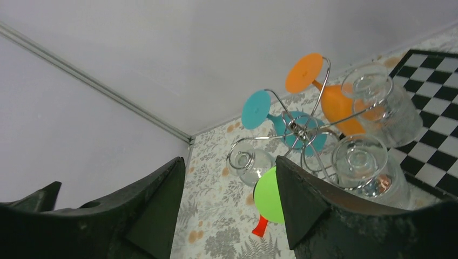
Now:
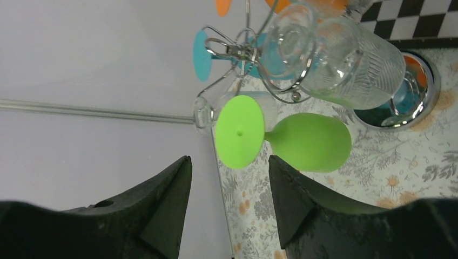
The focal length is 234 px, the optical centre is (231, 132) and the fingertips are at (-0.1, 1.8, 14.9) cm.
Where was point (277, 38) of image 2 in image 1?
[348, 148]
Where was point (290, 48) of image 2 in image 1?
[357, 162]
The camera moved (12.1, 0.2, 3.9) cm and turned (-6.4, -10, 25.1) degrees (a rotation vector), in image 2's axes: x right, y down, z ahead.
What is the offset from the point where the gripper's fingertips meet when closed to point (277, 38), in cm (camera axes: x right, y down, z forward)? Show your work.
Same point in image 1: (348, 148)
Lens distortion: small
Without the rotation = (348, 148) rotated by (6.4, 10, -25.1) degrees = (394, 56)
Shift in x = 394 − 277 = 117 px
Pixels from centre = 394 − 231 = 163 px
Depth = (focal length × move right − pixels from centre × move ahead) / shift = (234 × 12.1 − 163 × 3.9) / 117 = (2831.4 − 635.7) / 117 = 2195.7 / 117 = 18.8 cm
Right of the camera = (x − centre x) × depth / focal length = (277 − 231) × 18.8 / 234 = 3.7 cm
Down from the camera = (y − centre y) × depth / focal length = (38 − 132) × 18.8 / 234 = -7.6 cm
Offset = (right, down, depth) − fingertips = (3.7, -7.6, 18.8) − (-0.1, 1.8, 14.9) = (3.8, -9.4, 3.9) cm
Would the fingertips close on that exact spot? no
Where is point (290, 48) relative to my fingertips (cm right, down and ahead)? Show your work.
Same point in image 1: (357, 162)
Lens distortion: small
Without the rotation = (357, 162) rotated by (6.4, 10, -25.1) degrees = (411, 66)
Shift in x = 411 − 290 = 121 px
Pixels from centre = 411 − 231 = 180 px
Depth = (focal length × move right − pixels from centre × move ahead) / shift = (234 × 12.1 − 180 × 3.9) / 121 = (2831.4 − 702) / 121 = 2129.4 / 121 = 17.6 cm
Right of the camera = (x − centre x) × depth / focal length = (290 − 231) × 17.6 / 234 = 4.4 cm
Down from the camera = (y − centre y) × depth / focal length = (48 − 132) × 17.6 / 234 = -6.3 cm
Offset = (right, down, depth) − fingertips = (4.4, -6.3, 17.6) − (-0.1, 1.8, 14.9) = (4.5, -8.1, 2.7) cm
Would the fingertips close on that exact spot? no
